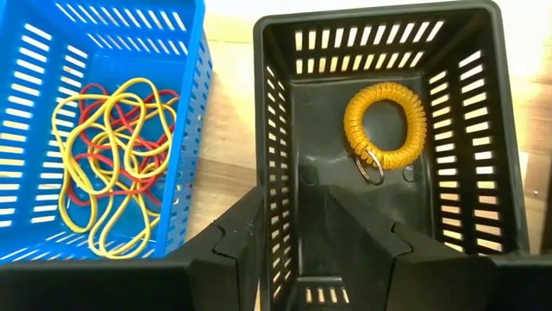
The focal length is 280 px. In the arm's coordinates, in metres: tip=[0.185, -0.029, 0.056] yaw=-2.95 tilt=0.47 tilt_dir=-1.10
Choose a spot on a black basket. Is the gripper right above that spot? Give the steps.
Black basket: pixel (483, 130)
Spot straight below the gripper: (307, 194)
Offset right in the picture ≈ 0.084 m
Offset up in the picture ≈ 0.033 m
Picture right, in the arm's axes = (cos(yaw), sin(yaw)) = (cos(-2.95), sin(-2.95)) = (-0.982, -0.190)
Picture up, in the arm's axes = (-sin(yaw), cos(yaw)) = (0.190, -0.982)
Move = offset right × picture right + offset up × picture up = 0.084 × (-0.982, -0.190) + 0.033 × (0.190, -0.982) = (-0.076, -0.048) m
Goal = tip + move = (0.185, -0.029) + (-0.076, -0.048) = (0.109, -0.077) m
Distance to move = √((-0.076)² + (-0.048)²) = 0.090 m
Lined up (within 0.02 m)? 0.090 ≥ 0.02, so no
